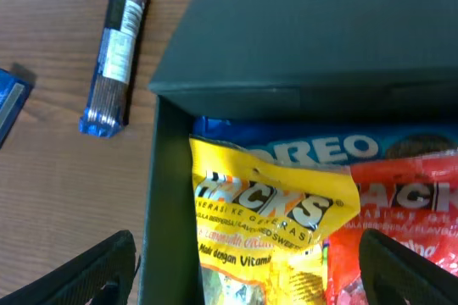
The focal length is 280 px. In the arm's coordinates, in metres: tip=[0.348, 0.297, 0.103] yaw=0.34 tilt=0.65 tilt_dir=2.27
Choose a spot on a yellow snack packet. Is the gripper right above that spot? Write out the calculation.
Yellow snack packet: pixel (271, 207)
Where the gripper would land: (267, 234)
Error right in the image ≈ 0.002 m
Error up in the image ≈ 0.014 m
Image right, in the arm's axes = (cos(yaw), sin(yaw)) = (cos(0.34), sin(0.34)) = (0.943, 0.333)
Image up, in the arm's axes = (-sin(yaw), cos(yaw)) = (-0.333, 0.943)
Move = error right × image right + error up × image up = 0.002 × (0.943, 0.333) + 0.014 × (-0.333, 0.943) = (-0.003, 0.014) m
New position = tip + move = (0.348, 0.297) + (-0.003, 0.014) = (0.345, 0.311) m
Distance to move = √((-0.003)² + 0.014²) = 0.014 m
Lined up (within 0.02 m)? 0.014 < 0.02, so yes
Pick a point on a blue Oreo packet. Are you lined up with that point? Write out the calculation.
Blue Oreo packet: pixel (307, 144)
Where the gripper would land: (267, 234)
Error right in the image ≈ 0.021 m
Error up in the image ≈ 0.050 m
Image right, in the arm's axes = (cos(yaw), sin(yaw)) = (cos(0.34), sin(0.34)) = (0.943, 0.333)
Image up, in the arm's axes = (-sin(yaw), cos(yaw)) = (-0.333, 0.943)
Move = error right × image right + error up × image up = 0.021 × (0.943, 0.333) + 0.050 × (-0.333, 0.943) = (0.003, 0.054) m
New position = tip + move = (0.348, 0.297) + (0.003, 0.054) = (0.351, 0.351) m
Distance to move = √(0.003² + 0.054²) = 0.054 m
Lined up (within 0.02 m)? 0.054 ≥ 0.02, so no
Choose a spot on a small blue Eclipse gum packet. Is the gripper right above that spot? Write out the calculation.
Small blue Eclipse gum packet: pixel (2, 93)
Where the gripper would land: (267, 234)
Error right in the image ≈ -0.259 m
Error up in the image ≈ 0.115 m
Image right, in the arm's axes = (cos(yaw), sin(yaw)) = (cos(0.34), sin(0.34)) = (0.943, 0.333)
Image up, in the arm's axes = (-sin(yaw), cos(yaw)) = (-0.333, 0.943)
Move = error right × image right + error up × image up = -0.259 × (0.943, 0.333) + 0.115 × (-0.333, 0.943) = (-0.283, 0.022) m
New position = tip + move = (0.348, 0.297) + (-0.283, 0.022) = (0.065, 0.319) m
Distance to move = √((-0.283)² + 0.022²) = 0.284 m
Lined up (within 0.02 m)? 0.284 ≥ 0.02, so no
